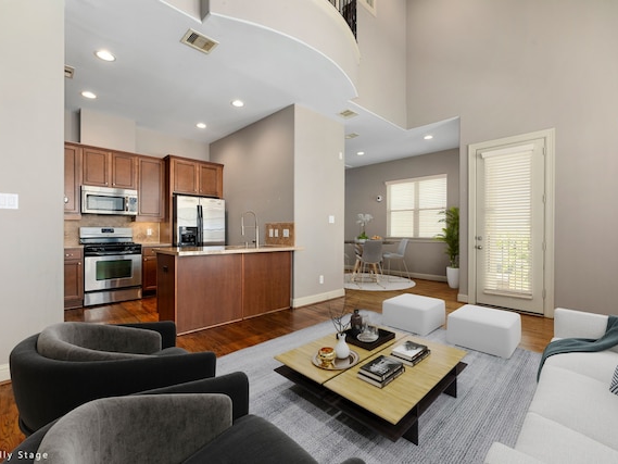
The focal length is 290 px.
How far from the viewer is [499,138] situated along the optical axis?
426cm

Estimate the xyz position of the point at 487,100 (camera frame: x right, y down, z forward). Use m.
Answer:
(2.64, -1.96, 4.37)

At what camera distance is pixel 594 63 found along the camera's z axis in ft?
11.7

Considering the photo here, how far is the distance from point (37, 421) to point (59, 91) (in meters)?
2.42

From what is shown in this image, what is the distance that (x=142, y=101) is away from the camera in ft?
13.5

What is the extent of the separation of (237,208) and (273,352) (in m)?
3.32

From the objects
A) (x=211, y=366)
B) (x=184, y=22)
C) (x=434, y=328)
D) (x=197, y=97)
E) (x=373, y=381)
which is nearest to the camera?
(x=211, y=366)

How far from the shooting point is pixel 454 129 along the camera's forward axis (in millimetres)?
5202

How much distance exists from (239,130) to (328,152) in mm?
1818

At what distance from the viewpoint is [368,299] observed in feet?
15.6

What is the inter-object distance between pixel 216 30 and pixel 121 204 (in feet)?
11.1

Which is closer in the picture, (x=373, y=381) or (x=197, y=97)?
(x=373, y=381)

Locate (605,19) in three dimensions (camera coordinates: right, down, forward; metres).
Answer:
(3.49, -2.51, 3.52)

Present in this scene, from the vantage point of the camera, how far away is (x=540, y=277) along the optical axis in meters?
3.96

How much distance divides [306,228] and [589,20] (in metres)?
4.35

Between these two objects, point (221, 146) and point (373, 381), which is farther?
point (221, 146)

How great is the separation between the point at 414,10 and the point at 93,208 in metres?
6.40

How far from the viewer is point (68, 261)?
395 cm

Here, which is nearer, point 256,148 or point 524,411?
point 524,411

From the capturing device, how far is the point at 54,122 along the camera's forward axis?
86.5 inches

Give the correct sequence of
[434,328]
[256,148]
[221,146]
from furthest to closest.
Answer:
[221,146]
[256,148]
[434,328]

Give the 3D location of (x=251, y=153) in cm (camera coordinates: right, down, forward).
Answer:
(-103, -138, 501)

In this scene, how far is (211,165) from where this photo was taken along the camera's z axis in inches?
219
